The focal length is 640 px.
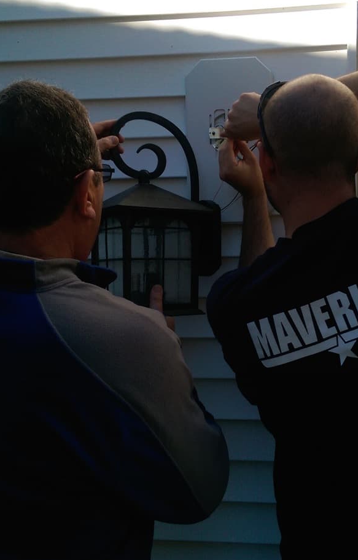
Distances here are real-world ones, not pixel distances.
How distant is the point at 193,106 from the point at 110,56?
0.34 meters

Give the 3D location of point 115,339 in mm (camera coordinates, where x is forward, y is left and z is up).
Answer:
(1190, 119, -112)

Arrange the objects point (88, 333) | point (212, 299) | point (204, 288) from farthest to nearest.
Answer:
point (204, 288), point (212, 299), point (88, 333)

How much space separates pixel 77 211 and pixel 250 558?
4.97 feet

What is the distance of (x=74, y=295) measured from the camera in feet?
4.00

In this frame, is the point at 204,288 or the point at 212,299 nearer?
the point at 212,299

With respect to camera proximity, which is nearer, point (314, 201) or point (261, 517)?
point (314, 201)

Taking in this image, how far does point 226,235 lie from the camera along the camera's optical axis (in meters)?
2.21

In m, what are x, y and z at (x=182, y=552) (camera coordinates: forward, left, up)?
(2.26, -0.01, -0.97)

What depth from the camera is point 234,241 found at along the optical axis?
86.7 inches

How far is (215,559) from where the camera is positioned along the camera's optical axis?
2.24 metres

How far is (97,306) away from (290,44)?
135 cm

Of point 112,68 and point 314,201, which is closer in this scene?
point 314,201

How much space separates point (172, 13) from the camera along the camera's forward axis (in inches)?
86.1

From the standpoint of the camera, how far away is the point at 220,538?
2223mm

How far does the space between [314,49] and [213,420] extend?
1.36 meters

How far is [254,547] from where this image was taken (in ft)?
7.27

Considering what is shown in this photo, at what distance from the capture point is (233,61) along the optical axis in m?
2.14

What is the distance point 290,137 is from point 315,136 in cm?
5

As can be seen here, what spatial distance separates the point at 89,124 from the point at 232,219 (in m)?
0.94

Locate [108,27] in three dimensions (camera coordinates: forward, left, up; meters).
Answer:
(2.23, 0.24, 0.88)

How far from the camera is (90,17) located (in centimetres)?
223

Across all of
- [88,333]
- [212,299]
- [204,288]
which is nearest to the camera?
[88,333]
